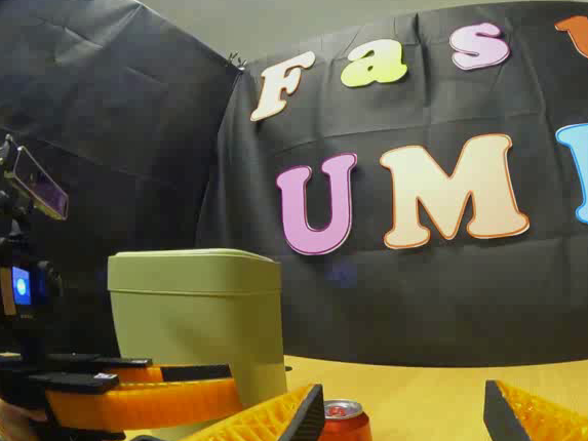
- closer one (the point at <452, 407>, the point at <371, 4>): the point at <452, 407>
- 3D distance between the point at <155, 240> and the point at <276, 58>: 1.05 m
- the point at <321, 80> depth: 1.15 m
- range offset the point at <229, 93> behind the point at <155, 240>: 0.31 m
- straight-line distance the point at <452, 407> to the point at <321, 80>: 1.24 m
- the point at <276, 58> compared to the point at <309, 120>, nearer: the point at <309, 120>
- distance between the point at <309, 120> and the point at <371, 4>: 0.76 m
